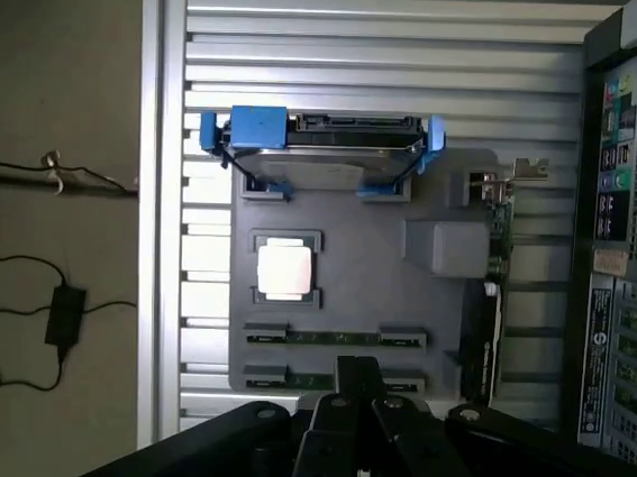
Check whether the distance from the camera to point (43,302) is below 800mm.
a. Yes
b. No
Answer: b
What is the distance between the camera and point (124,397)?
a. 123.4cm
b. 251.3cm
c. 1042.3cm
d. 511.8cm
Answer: a
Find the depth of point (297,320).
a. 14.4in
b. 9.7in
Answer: a
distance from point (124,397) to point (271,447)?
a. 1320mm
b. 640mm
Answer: a
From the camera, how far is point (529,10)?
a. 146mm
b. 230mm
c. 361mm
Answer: c
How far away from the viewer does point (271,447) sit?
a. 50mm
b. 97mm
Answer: b
